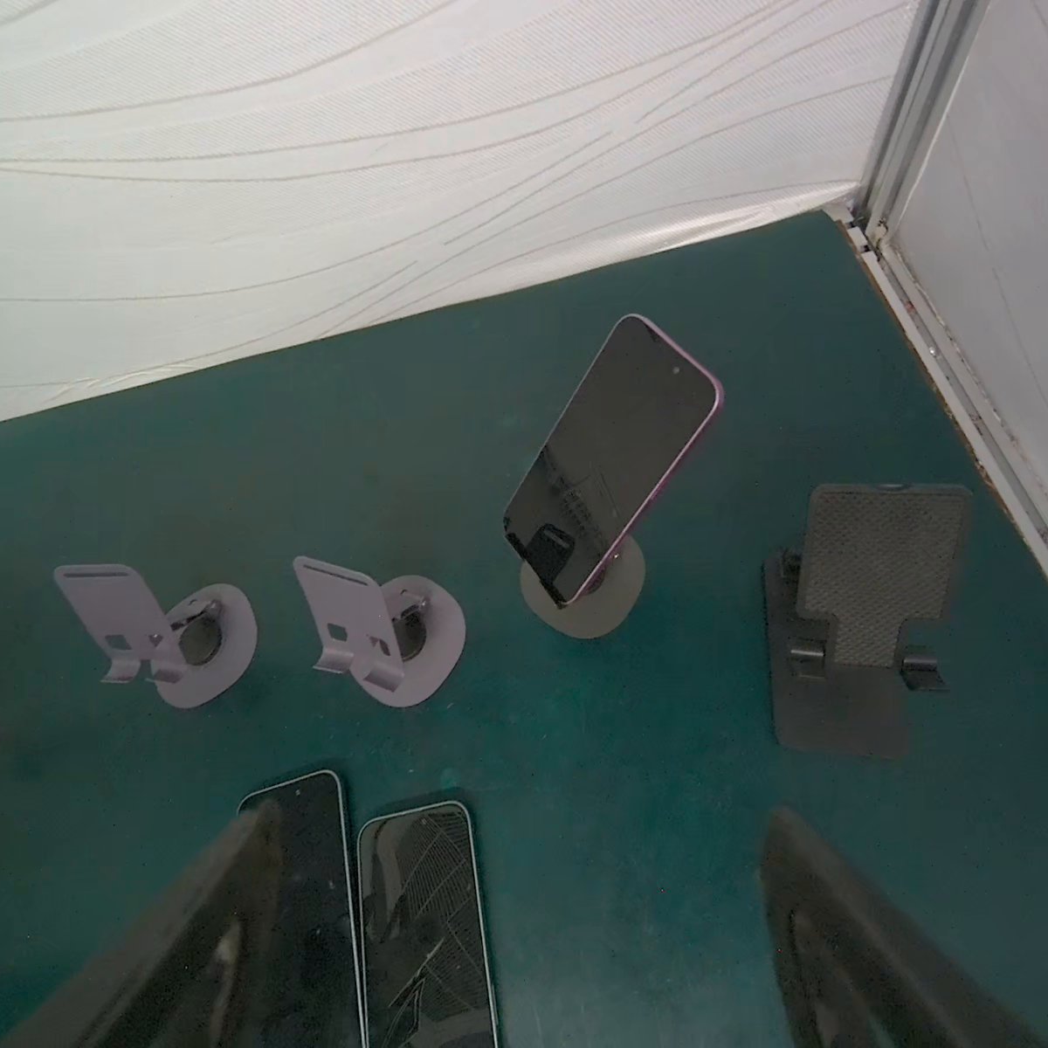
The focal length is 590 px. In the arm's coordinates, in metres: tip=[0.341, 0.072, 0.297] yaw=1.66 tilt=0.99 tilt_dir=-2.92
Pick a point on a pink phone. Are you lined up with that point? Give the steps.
Pink phone: at (643, 405)
Going straight down, the gripper lands at: (614, 853)
Gap right in the image ≈ 0.039 m
Gap up in the image ≈ 0.185 m
Image right, in the arm's axes = (cos(yaw), sin(yaw)) = (cos(1.66), sin(1.66)) = (-0.089, 0.996)
Image up, in the arm's axes = (-sin(yaw), cos(yaw)) = (-0.996, -0.089)
Move = gap right × image right + gap up × image up = 0.039 × (-0.089, 0.996) + 0.185 × (-0.996, -0.089) = (-0.188, 0.022) m
Target = tip + move = (0.341, 0.072) + (-0.188, 0.022) = (0.153, 0.094) m
Distance to move = √((-0.188)² + 0.022²) = 0.189 m
Lined up (within 0.02 m)? 0.189 ≥ 0.02, so no
